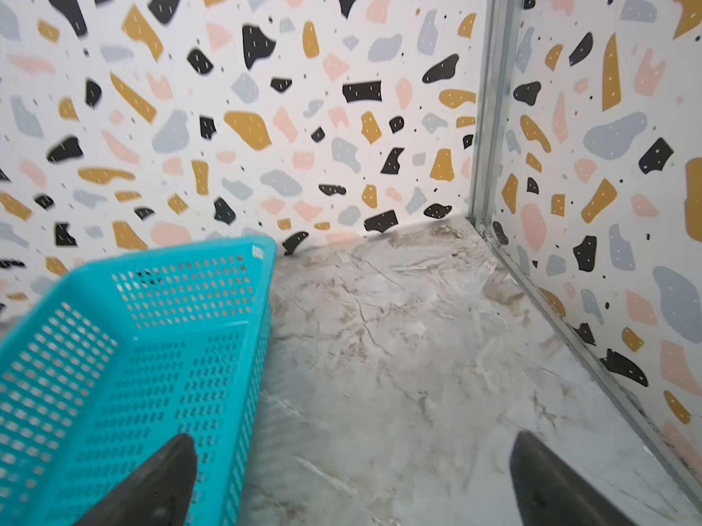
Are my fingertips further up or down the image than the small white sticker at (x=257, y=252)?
In the image, the fingertips appear further down.
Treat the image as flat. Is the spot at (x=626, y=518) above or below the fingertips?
The spot at (x=626, y=518) appears below the fingertips in the image.
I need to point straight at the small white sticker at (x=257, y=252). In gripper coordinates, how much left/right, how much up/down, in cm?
The sideways and vertical offset from the gripper's axis to the small white sticker at (x=257, y=252) is 11 cm left and 7 cm down.
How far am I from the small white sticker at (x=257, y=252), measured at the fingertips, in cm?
From the fingertips, the distance to the small white sticker at (x=257, y=252) comes to 31 cm.
